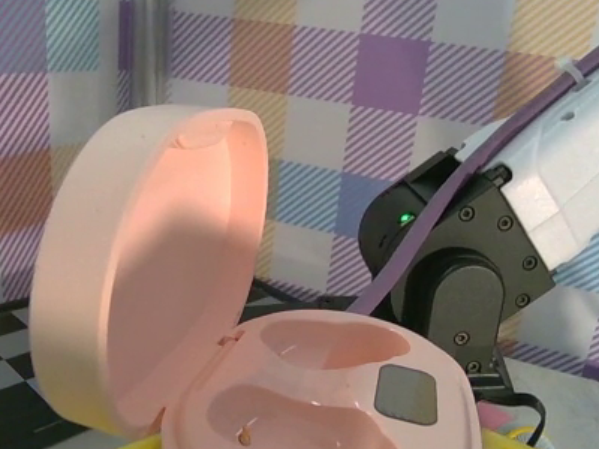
Prompt: Between point column 328, row 419 and point column 219, row 11, what's closest to the camera?
a) point column 219, row 11
b) point column 328, row 419
Response: b)

Prompt: the depth at the open pale-pink pebble-shaped charging case near column 298, row 440?
a) 7.1 centimetres
b) 14.1 centimetres
Response: a)

Prompt: From where the camera is, is point column 481, row 337 the more distant one compared to point column 146, row 262?
a) No
b) Yes
Response: b)

Prompt: Estimate the real-world distance between point column 219, row 11 and the open pale-pink pebble-shaped charging case near column 298, row 440.
a) 79.4 centimetres
b) 241.4 centimetres
c) 138.4 centimetres
d) 45.5 centimetres
Response: a)

Prompt: From the camera, how far is point column 330, row 99?
a) 26.5 centimetres
b) 131.1 centimetres
c) 45.2 centimetres
d) 77.0 centimetres
Response: d)

Prompt: Where along the depth axis is point column 232, row 250, counting from the camera?
a) 45.0 centimetres
b) 21.8 centimetres
c) 92.9 centimetres
d) 10.6 centimetres
Response: d)

Prompt: For this image, is point column 223, row 437 less than 3.3 centimetres away from the camera?
a) Yes
b) No
Response: b)

Prompt: How far is point column 330, row 99 to point column 223, row 437?
a) 72.7 centimetres
b) 44.5 centimetres
c) 16.7 centimetres
d) 27.2 centimetres
Response: a)

